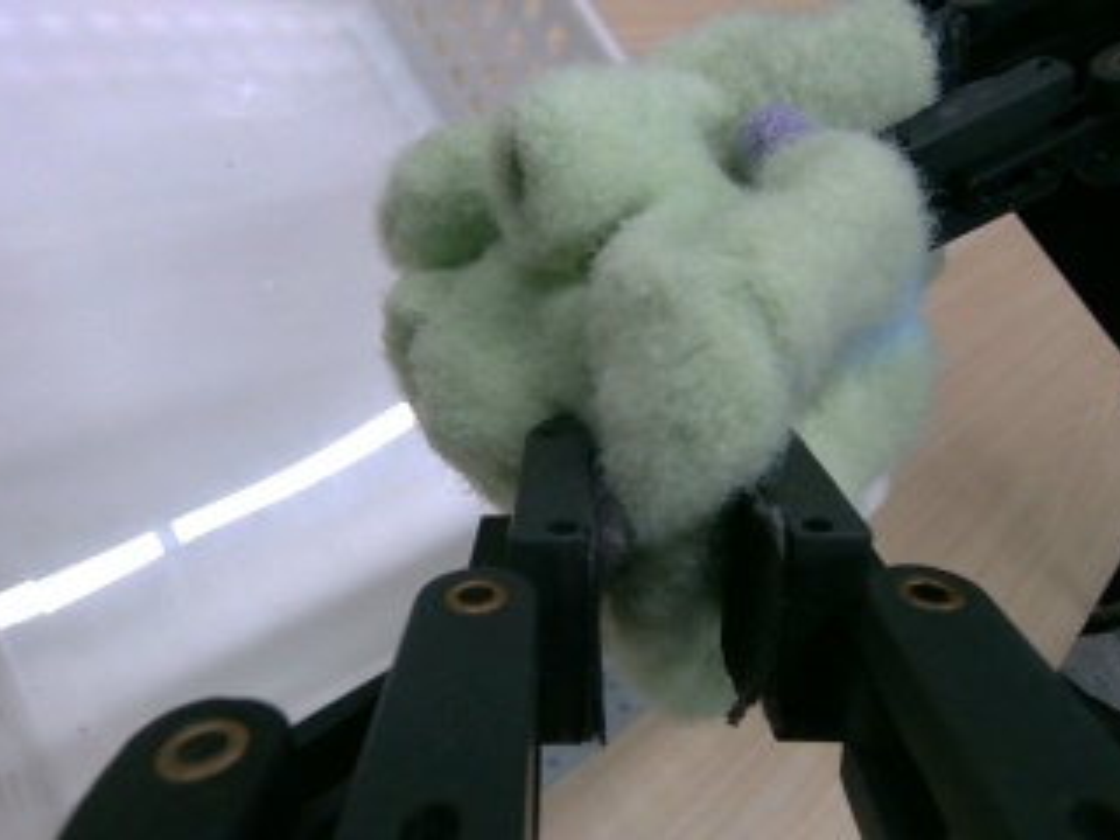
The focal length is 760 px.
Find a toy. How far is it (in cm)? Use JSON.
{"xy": [677, 316], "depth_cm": 7.9}
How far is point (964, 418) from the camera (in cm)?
39.4
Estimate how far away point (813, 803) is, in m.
0.250
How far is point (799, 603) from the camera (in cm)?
7.2
